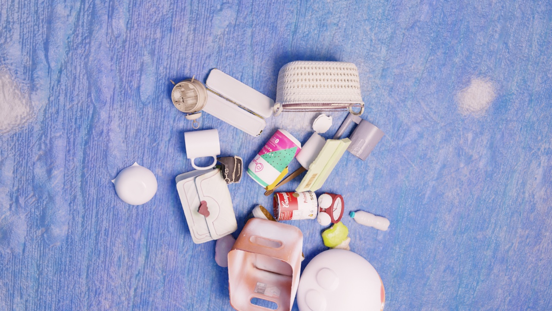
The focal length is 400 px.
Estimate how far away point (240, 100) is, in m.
1.103
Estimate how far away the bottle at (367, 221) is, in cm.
129.7
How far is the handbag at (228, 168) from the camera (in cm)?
112.1
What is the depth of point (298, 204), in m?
1.161
